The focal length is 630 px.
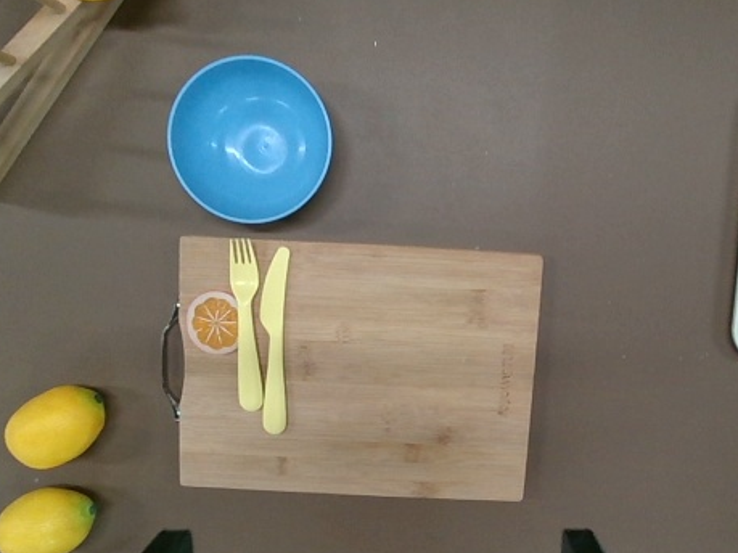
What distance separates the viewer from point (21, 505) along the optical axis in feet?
1.896

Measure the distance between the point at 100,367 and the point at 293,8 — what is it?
376 millimetres

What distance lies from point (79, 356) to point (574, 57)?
21.14 inches

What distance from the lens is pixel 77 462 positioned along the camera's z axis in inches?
24.22

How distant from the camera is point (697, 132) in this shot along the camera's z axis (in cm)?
55.8

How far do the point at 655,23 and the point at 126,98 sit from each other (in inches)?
18.97

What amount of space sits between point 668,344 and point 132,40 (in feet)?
1.862

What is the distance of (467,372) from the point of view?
57.4 centimetres

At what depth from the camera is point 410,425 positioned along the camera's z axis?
0.582m

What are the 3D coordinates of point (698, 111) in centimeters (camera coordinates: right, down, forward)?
(30.4, -15.2, 55.7)

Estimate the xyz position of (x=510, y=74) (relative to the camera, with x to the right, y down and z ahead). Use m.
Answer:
(0.129, -0.182, 0.564)

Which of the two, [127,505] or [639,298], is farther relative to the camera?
[127,505]

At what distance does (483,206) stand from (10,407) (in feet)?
1.602

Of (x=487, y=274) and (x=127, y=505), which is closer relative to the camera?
(x=487, y=274)

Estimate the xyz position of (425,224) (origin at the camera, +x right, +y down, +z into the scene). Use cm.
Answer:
(5.3, -4.8, 57.9)

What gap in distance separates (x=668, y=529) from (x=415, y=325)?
331 mm

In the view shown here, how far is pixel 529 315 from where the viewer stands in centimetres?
56.7

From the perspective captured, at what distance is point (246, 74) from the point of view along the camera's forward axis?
0.537 meters

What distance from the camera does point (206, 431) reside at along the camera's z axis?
594 millimetres

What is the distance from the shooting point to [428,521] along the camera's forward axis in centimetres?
60.1
